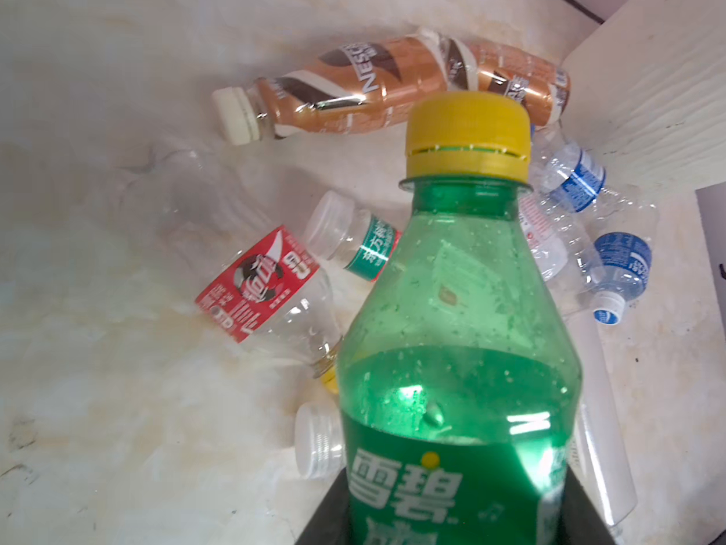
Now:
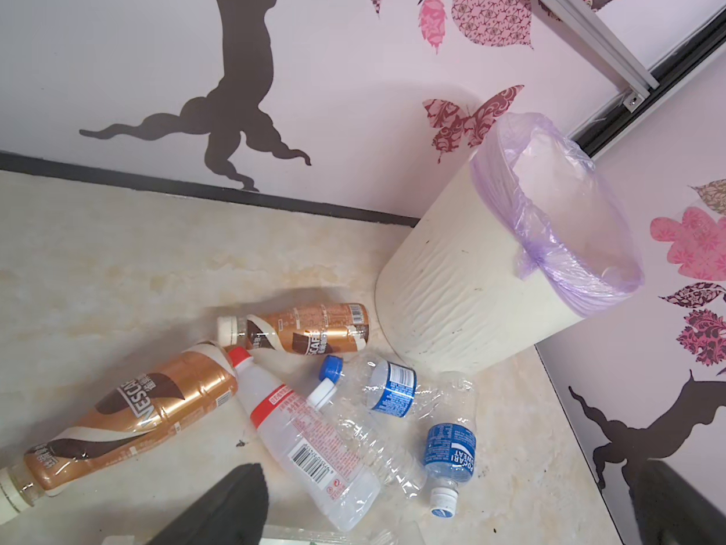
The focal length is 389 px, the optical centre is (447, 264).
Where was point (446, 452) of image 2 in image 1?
[624, 259]
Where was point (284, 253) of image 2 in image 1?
out of view
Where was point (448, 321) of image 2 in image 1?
[670, 108]
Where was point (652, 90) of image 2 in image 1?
out of view
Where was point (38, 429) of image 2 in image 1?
[257, 75]
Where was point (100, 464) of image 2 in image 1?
[320, 122]
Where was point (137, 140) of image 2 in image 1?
out of view
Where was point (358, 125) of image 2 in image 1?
out of view
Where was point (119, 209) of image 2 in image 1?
out of view
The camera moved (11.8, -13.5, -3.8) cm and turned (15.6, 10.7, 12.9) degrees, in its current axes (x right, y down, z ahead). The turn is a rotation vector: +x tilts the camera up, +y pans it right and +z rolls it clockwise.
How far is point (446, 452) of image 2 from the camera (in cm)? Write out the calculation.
Same point in image 1: (624, 259)
Lens distortion: small, but non-square pixels can throw off triangulation
Depth ≈ 47.0 cm
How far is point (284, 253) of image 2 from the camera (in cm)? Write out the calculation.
Same point in image 1: out of view, so can't triangulate
Depth ≈ 53.5 cm
